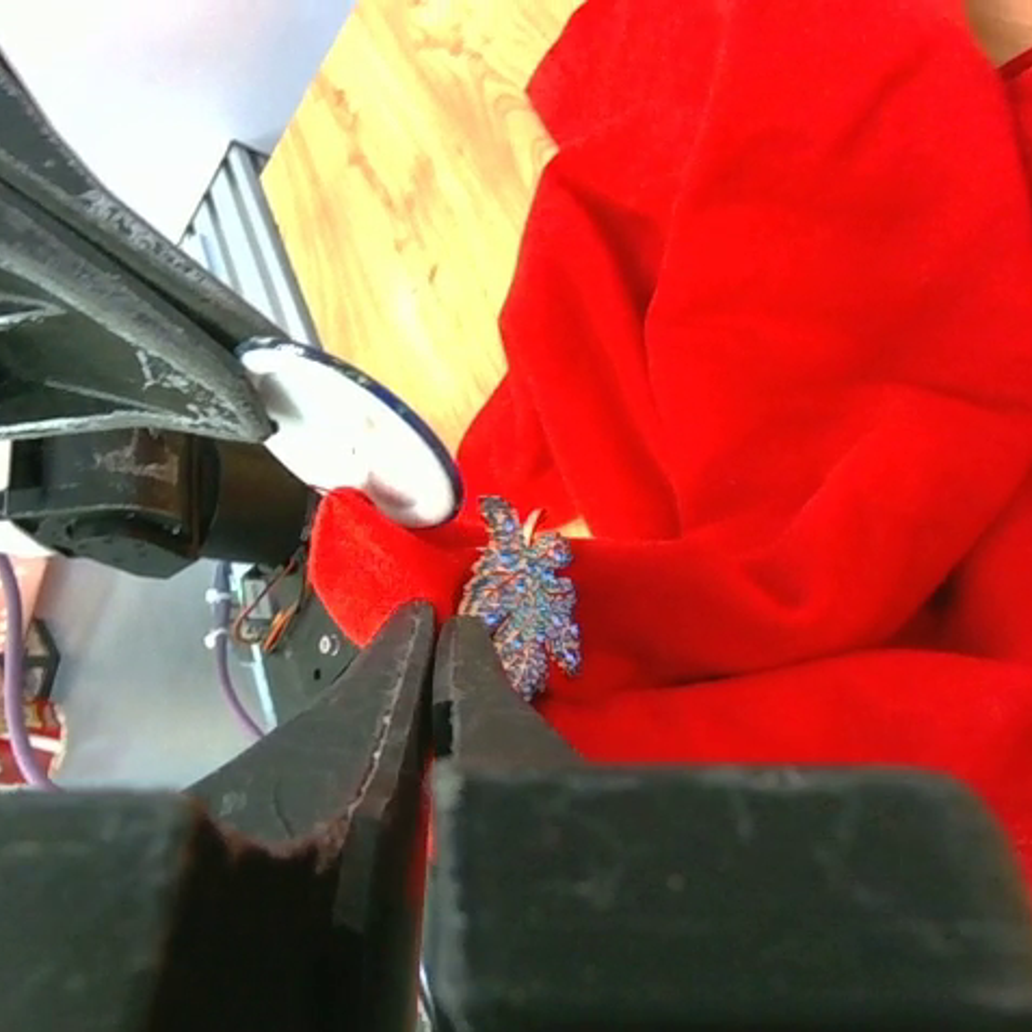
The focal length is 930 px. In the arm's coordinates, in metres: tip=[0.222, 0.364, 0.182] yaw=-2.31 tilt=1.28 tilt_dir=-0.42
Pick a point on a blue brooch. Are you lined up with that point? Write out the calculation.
Blue brooch: at (520, 593)
Where the gripper would land if lowered straight down: (758, 668)
Gap right in the picture ≈ 0.007 m (measured in the arm's xy plane; from this camera angle, the point appears left of the landing spot)
Gap up in the picture ≈ 0.005 m
Picture right, in the arm's axes = (cos(yaw), sin(yaw)) = (cos(-2.31), sin(-2.31)) = (-0.674, -0.739)
Picture up, in the arm's axes = (-sin(yaw), cos(yaw)) = (0.739, -0.674)
Move = gap right × picture right + gap up × picture up = 0.007 × (-0.674, -0.739) + 0.005 × (0.739, -0.674) = (-0.001, -0.009) m
New position = tip + move = (0.222, 0.364) + (-0.001, -0.009) = (0.221, 0.355) m
Distance to move = √((-0.001)² + (-0.009)²) = 0.009 m
Lined up (within 0.02 m)? 0.009 < 0.02, so yes
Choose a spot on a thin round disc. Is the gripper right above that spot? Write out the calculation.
Thin round disc: at (353, 442)
Where the gripper would land if lowered straight down: (758, 668)
Gap right in the picture ≈ 0.001 m
Gap up in the picture ≈ 0.025 m
Picture right, in the arm's axes = (cos(yaw), sin(yaw)) = (cos(-2.31), sin(-2.31)) = (-0.674, -0.739)
Picture up, in the arm's axes = (-sin(yaw), cos(yaw)) = (0.739, -0.674)
Move = gap right × picture right + gap up × picture up = 0.001 × (-0.674, -0.739) + 0.025 × (0.739, -0.674) = (0.018, -0.018) m
New position = tip + move = (0.222, 0.364) + (0.018, -0.018) = (0.240, 0.346) m
Distance to move = √(0.018² + (-0.018)²) = 0.025 m
Lined up (within 0.02 m)? 0.025 ≥ 0.02, so no
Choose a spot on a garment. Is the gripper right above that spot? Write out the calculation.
Garment: at (946, 399)
Where the gripper would land if lowered straight down: (758, 668)
Gap right in the picture ≈ 0.034 m
Gap up in the picture ≈ 0.067 m
Picture right, in the arm's axes = (cos(yaw), sin(yaw)) = (cos(-2.31), sin(-2.31)) = (-0.674, -0.739)
Picture up, in the arm's axes = (-sin(yaw), cos(yaw)) = (0.739, -0.674)
Move = gap right × picture right + gap up × picture up = 0.034 × (-0.674, -0.739) + 0.067 × (0.739, -0.674) = (0.027, -0.070) m
New position = tip + move = (0.222, 0.364) + (0.027, -0.070) = (0.249, 0.294) m
Distance to move = √(0.027² + (-0.070)²) = 0.075 m
Lined up (within 0.02 m)? 0.075 ≥ 0.02, so no
